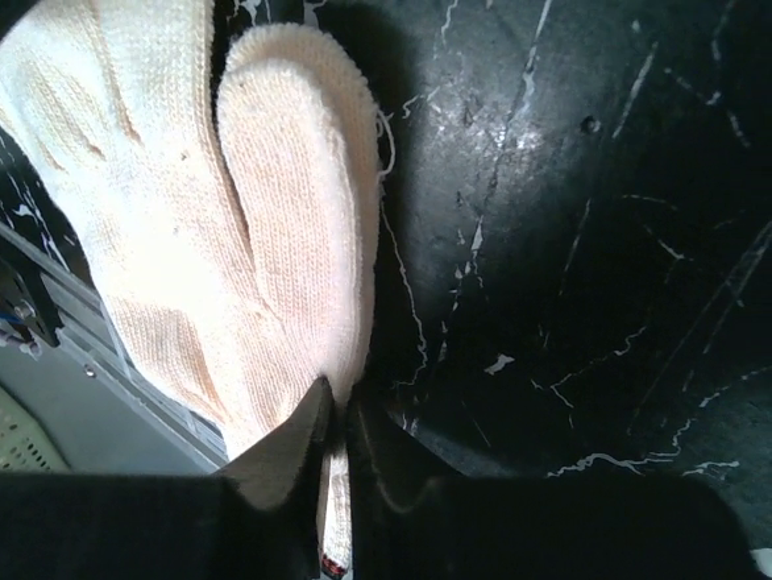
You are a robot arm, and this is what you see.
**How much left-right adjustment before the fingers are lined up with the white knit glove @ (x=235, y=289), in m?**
For the white knit glove @ (x=235, y=289): 0.027 m to the left.

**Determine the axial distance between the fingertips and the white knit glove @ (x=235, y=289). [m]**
Approximately 0.010 m.

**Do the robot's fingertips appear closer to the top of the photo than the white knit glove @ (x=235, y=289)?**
No.

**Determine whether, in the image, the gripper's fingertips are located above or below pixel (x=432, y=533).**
In the image, the gripper's fingertips are above pixel (x=432, y=533).

